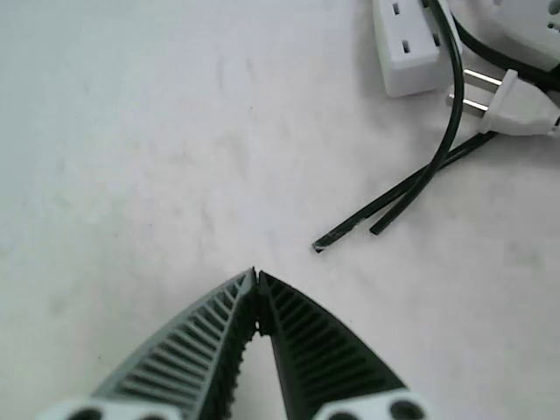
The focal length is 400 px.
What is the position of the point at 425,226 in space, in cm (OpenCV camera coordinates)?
(5.4, 0.7, 13.9)

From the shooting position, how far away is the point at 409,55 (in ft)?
0.463

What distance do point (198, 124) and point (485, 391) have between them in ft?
0.469

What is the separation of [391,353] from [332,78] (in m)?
0.106

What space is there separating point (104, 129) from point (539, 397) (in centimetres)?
19.4

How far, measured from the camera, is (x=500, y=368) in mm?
124

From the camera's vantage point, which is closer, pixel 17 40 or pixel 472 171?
pixel 472 171

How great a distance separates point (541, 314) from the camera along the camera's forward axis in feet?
0.410

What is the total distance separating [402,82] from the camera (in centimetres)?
14.7

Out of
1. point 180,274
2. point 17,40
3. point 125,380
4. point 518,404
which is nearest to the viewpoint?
point 125,380

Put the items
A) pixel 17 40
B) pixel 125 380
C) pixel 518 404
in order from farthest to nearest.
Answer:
1. pixel 17 40
2. pixel 518 404
3. pixel 125 380

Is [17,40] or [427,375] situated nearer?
[427,375]

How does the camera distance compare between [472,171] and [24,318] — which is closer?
[472,171]

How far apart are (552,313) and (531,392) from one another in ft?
0.082

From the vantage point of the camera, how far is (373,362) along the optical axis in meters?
0.090

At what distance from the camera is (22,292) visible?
171 millimetres

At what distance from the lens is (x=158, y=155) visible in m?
0.173

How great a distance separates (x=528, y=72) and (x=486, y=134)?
2.6 cm

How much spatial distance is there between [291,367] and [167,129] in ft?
0.390

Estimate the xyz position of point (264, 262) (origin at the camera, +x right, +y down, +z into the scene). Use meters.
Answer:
(-0.002, 0.022, 0.149)

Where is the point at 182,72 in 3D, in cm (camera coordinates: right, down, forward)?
(-4.0, -6.0, 18.1)

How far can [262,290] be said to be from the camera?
119mm

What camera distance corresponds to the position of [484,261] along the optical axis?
133 mm
